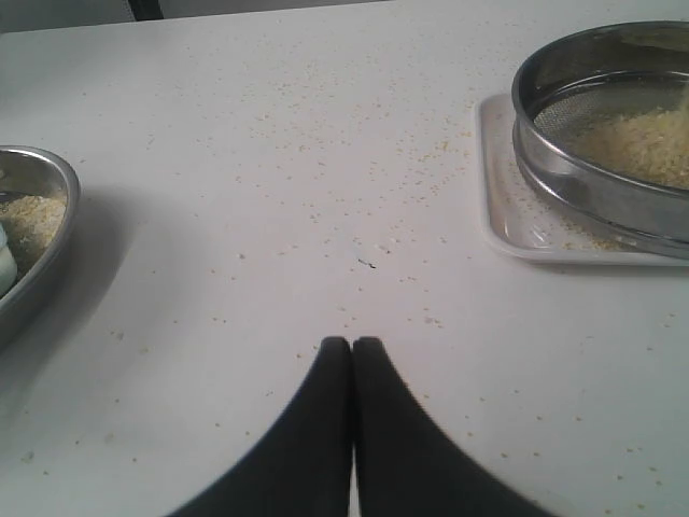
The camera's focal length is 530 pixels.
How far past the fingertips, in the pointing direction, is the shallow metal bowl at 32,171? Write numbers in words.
twenty-eight centimetres
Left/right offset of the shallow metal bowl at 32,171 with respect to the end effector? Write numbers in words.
left by twenty-three centimetres
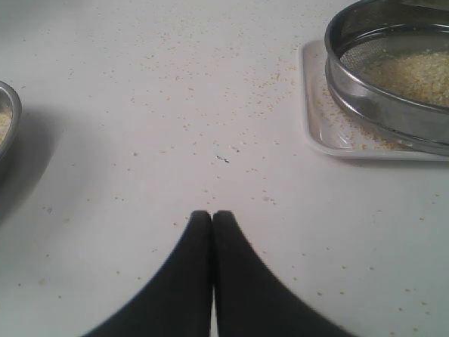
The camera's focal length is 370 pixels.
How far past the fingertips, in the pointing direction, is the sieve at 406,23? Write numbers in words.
thirty-three centimetres
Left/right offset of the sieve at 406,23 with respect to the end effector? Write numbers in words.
right by twenty-two centimetres
